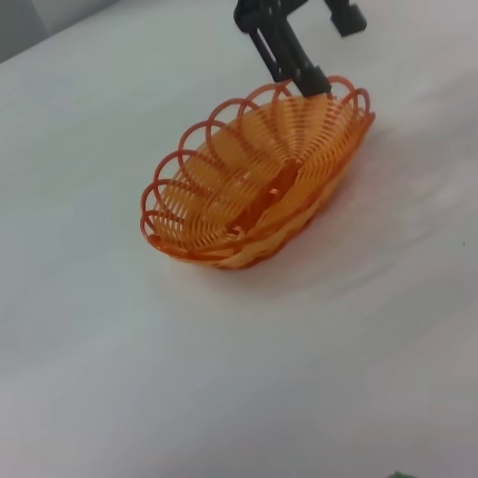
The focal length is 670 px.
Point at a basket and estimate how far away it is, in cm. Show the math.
Position in the image: (245, 191)
Endpoints: (181, 259), (313, 97)
Apparent size = sqrt((313 - 181)**2 + (259 - 97)**2) = 209 px
Physical size ~ 15.4 cm
Distance from the camera = focal length * physical size / apparent size = 670 * 15.4 / 209 = 49.4 cm
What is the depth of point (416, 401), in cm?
35.6
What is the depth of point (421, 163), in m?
0.470
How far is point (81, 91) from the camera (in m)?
0.726
